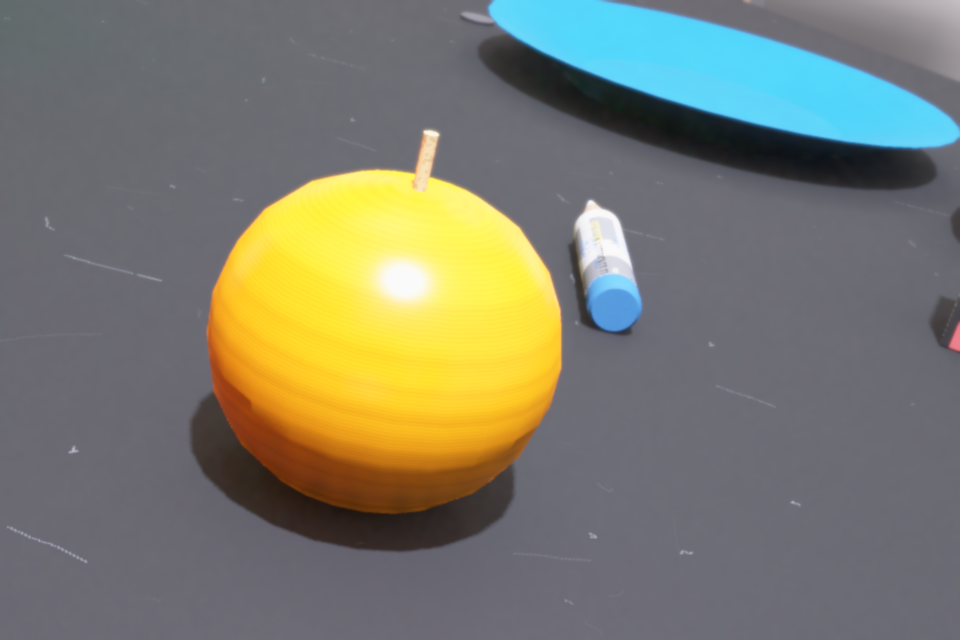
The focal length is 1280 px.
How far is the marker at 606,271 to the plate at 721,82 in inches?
13.8 inches
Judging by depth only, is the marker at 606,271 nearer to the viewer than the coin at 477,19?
yes
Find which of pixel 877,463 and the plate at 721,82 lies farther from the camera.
the plate at 721,82
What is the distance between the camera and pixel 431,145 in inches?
8.5 inches
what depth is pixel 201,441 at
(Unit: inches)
9.5 inches
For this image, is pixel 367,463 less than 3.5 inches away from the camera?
no
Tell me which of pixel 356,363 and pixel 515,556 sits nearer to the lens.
pixel 356,363
